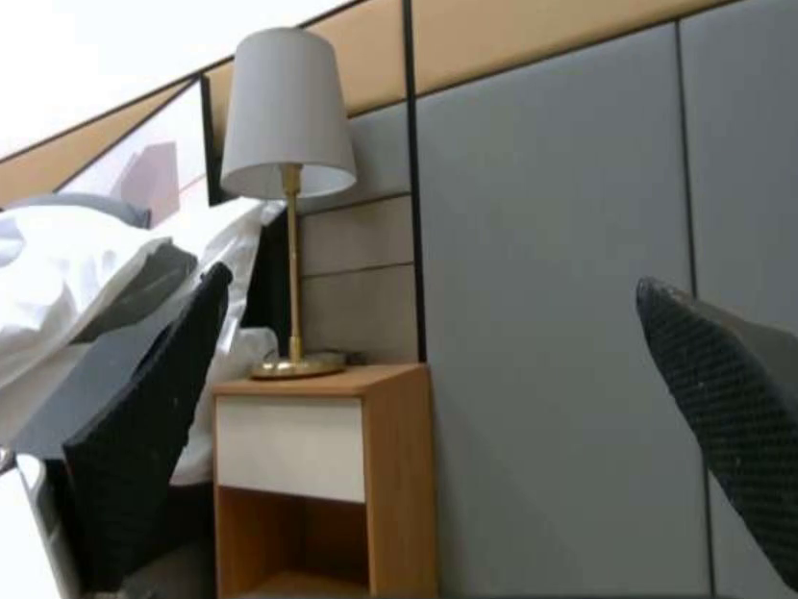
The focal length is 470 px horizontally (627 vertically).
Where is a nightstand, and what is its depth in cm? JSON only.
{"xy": [322, 458], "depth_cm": 89.5}
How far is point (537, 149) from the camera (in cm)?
101.6
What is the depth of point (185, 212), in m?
1.354
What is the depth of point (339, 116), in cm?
104.9
